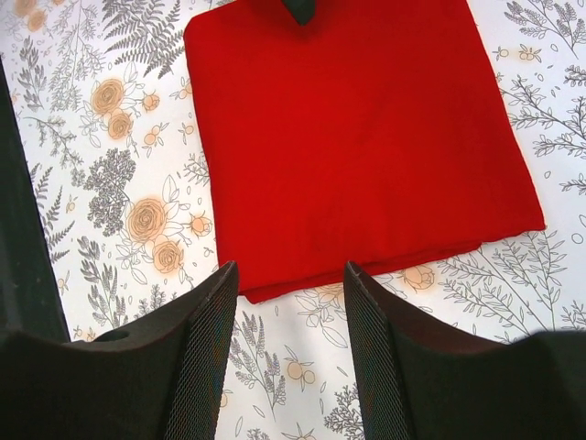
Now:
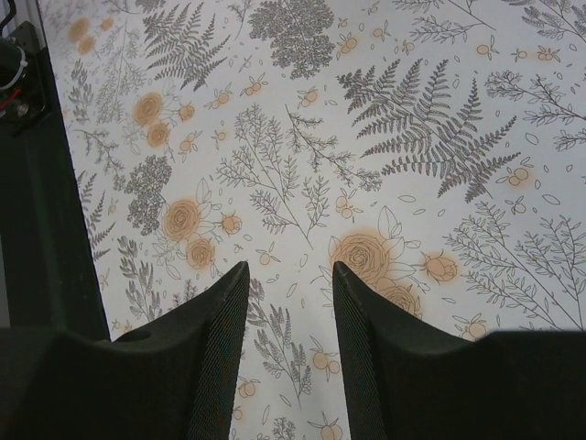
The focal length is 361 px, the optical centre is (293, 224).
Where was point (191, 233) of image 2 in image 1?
[158, 234]
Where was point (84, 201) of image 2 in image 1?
[39, 197]
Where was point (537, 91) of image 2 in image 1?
[518, 92]
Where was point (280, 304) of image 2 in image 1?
[253, 312]
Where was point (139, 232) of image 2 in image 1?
[101, 232]
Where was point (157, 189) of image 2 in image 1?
[119, 186]
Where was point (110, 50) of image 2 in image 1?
[64, 28]
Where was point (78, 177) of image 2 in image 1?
[31, 170]
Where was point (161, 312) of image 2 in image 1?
[127, 318]
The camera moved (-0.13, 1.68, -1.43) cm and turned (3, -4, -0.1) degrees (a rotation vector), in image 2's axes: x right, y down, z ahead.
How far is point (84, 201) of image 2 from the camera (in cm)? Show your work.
Match in image 1: (39, 197)
Lens distortion: small
With the camera's turn undone = (39, 197) rotated by (-3, 4, 0.1) degrees = (76, 216)
Shift in y = 216 - 201 = 15 px
Pixels from centre = 216 - 224 = -8 px
Depth = (focal length * move down - pixels from centre * move ahead) / shift = (361 * 1.68 - (-8) * (-1.43)) / 15 = (606.48 - 11.44) / 15 = 595.04 / 15 = 39.7 cm
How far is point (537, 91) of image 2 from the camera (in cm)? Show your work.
Match in image 1: (518, 92)
Lens distortion: small
With the camera's turn undone = (518, 92) rotated by (-3, 4, 0.1) degrees = (550, 108)
Shift in y = 108 - 91 = 17 px
Pixels from centre = 108 - 224 = -116 px
Depth = (focal length * move down - pixels from centre * move ahead) / shift = (361 * 1.68 - (-116) * (-1.43)) / 17 = (606.48 - 165.88) / 17 = 440.6 / 17 = 25.9 cm
